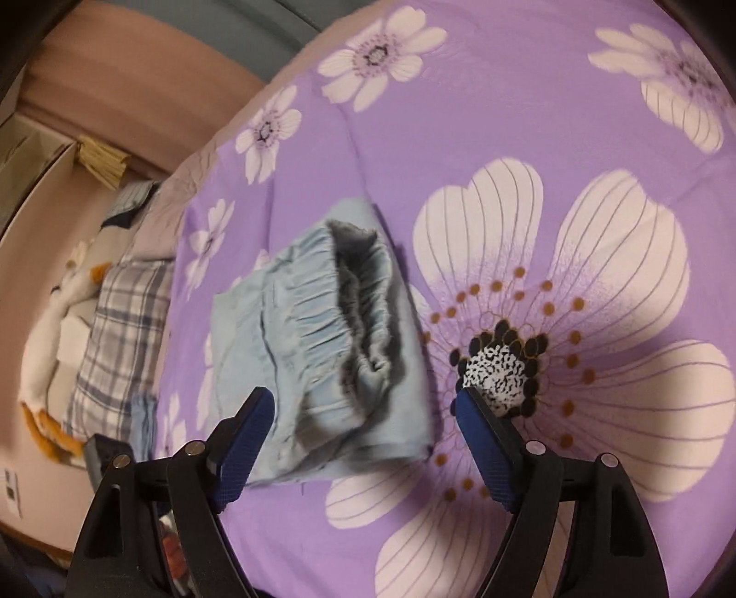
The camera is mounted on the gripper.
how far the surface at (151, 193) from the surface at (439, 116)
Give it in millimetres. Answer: Around 1547mm.
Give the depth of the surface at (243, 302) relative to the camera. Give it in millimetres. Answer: Around 234mm.
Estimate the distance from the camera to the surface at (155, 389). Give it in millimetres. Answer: Around 623mm.
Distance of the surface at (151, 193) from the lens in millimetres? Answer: Around 1065mm.
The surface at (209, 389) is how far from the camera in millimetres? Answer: Around 327mm.
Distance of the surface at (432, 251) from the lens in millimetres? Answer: Around 162mm.
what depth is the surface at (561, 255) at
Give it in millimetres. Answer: Around 108mm.
